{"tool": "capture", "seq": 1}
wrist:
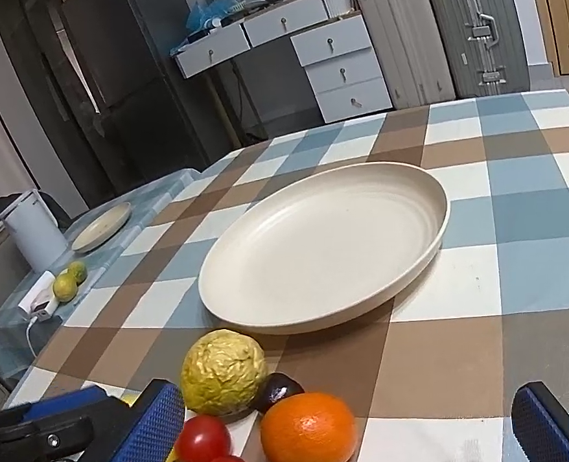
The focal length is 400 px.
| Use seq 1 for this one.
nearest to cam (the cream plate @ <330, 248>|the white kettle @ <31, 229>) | the cream plate |
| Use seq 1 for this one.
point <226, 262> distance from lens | 1.1 ft |
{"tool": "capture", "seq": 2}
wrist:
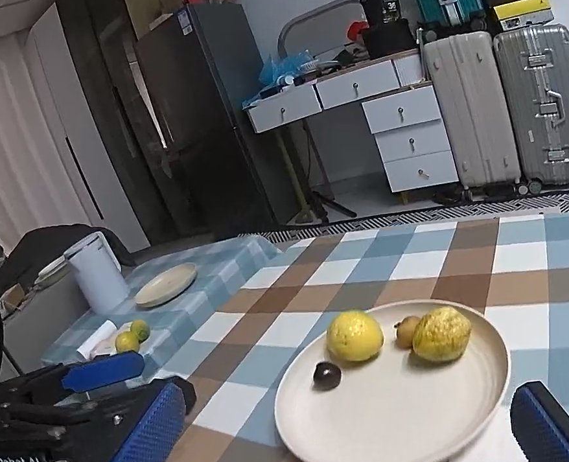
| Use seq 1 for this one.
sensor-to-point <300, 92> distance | 7.6 ft |
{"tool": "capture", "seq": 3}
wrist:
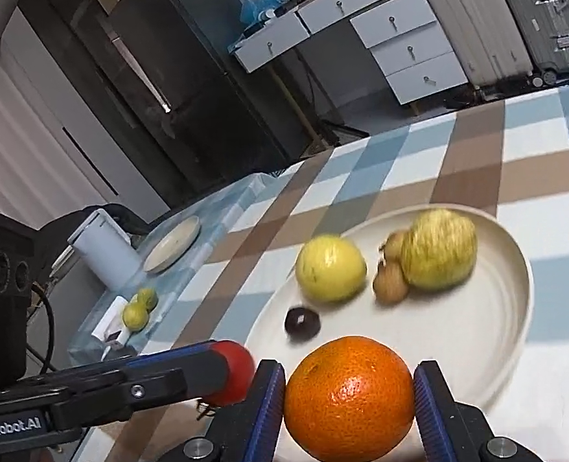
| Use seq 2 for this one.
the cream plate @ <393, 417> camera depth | 0.9 ft |
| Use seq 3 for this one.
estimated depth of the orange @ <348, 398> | 0.3 ft |
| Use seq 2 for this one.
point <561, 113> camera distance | 4.4 ft |
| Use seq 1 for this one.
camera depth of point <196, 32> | 6.4 ft |
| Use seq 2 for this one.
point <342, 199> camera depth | 8.1 ft |
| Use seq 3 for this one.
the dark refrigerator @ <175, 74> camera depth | 7.2 ft |
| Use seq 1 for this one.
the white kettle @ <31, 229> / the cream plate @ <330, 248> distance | 3.5 ft |
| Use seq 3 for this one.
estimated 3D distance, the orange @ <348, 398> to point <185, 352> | 0.3 ft |
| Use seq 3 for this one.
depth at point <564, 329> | 0.5 ft |
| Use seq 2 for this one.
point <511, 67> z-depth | 4.6 ft |
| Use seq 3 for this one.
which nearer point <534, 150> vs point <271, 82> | point <534, 150> |
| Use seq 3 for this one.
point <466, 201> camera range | 1.0 ft |
